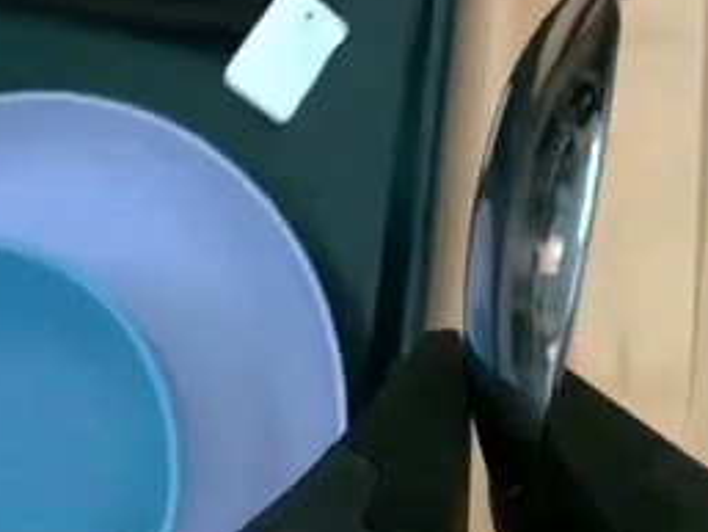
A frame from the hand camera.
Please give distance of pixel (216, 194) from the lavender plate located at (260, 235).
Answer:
1 inch
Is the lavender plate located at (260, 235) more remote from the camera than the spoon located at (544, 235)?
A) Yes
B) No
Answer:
A
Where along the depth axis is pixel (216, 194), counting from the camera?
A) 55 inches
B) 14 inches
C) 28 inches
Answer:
B
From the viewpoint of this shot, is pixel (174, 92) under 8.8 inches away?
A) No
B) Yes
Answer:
A
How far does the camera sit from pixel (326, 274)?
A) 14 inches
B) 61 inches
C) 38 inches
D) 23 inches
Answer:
A
